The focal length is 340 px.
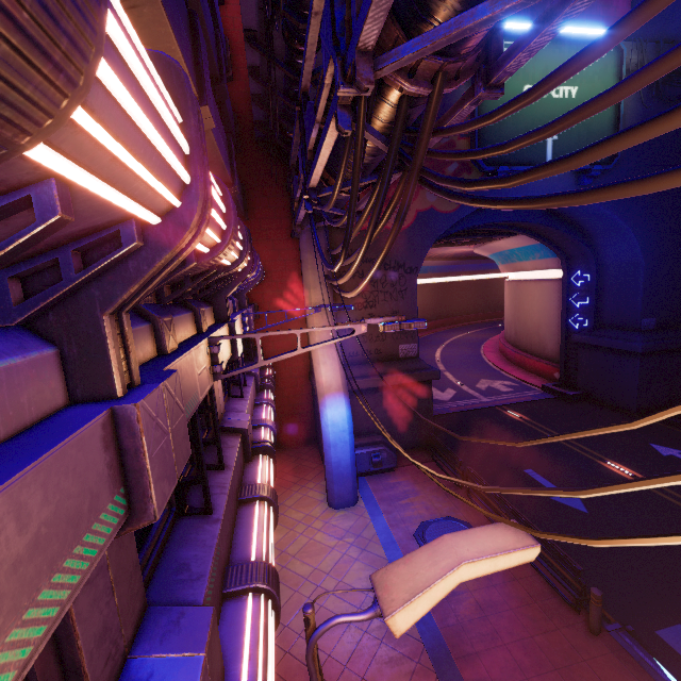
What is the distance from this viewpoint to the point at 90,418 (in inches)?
68.2

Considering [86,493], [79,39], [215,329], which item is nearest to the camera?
[79,39]

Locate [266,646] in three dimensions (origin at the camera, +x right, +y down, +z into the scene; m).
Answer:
(-0.78, 3.22, 3.58)

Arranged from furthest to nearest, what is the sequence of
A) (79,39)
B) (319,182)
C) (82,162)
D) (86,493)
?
(319,182), (86,493), (82,162), (79,39)

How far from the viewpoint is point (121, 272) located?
1961 mm

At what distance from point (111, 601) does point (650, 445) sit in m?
21.4

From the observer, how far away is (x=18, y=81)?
26.2 inches

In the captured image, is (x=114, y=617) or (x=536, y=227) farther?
(x=536, y=227)

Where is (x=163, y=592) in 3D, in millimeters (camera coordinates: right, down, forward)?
(-1722, 2445, 3309)

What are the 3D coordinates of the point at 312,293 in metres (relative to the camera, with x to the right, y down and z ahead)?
(-1.13, -1.90, 13.68)

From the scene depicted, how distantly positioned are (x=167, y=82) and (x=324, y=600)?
36.4ft

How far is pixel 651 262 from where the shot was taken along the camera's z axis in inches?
734

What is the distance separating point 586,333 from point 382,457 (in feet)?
55.0

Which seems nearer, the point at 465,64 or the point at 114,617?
the point at 114,617

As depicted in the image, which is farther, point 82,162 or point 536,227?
point 536,227

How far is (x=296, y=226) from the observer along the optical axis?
13359 mm

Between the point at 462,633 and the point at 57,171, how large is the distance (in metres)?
10.8

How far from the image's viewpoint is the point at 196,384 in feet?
12.6

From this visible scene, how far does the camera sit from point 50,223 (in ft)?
3.79

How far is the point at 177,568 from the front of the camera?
3.60 meters

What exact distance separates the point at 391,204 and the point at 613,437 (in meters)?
17.8

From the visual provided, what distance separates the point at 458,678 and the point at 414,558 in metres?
7.05

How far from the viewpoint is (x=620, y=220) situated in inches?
705
